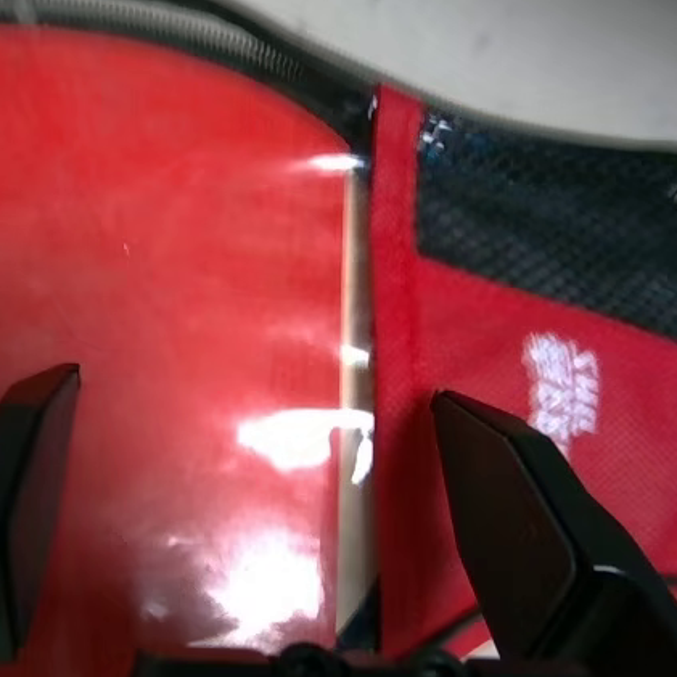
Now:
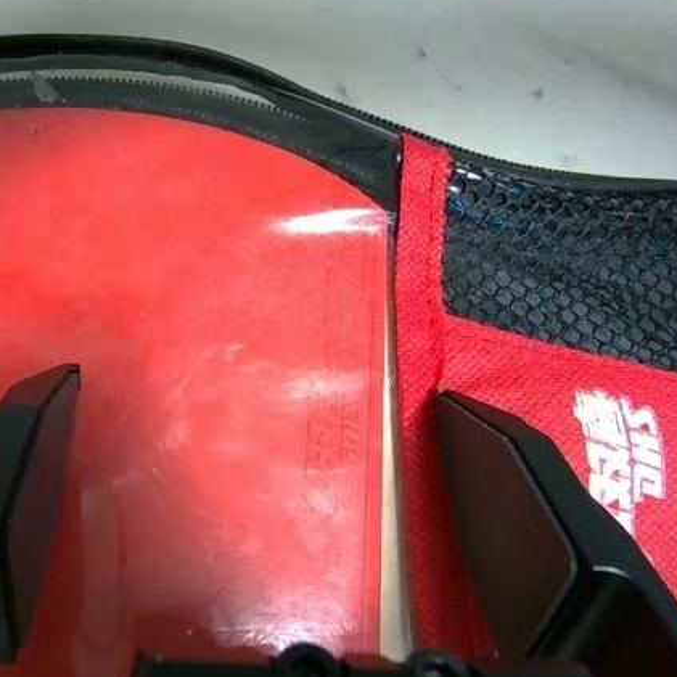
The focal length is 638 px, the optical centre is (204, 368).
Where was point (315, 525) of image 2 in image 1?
[259, 465]
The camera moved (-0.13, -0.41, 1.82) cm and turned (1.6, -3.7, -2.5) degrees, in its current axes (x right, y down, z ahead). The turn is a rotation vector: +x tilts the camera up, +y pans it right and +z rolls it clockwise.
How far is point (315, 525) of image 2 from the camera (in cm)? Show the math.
In image 1: (259, 465)
Lens distortion: small
Without the rotation = (259, 465) rotated by (-1.6, 3.7, 2.5) degrees = (296, 487)
Shift in y = 487 - 525 = -38 px
Pixels from centre = 487 - 368 = 119 px
Depth = (focal length * move down - pixels from centre * move ahead) / shift = (638 * (-0.41) - 119 * 1.82) / (-38) = (-261.58 - 216.58) / (-38) = -478.16 / (-38) = 12.6 cm
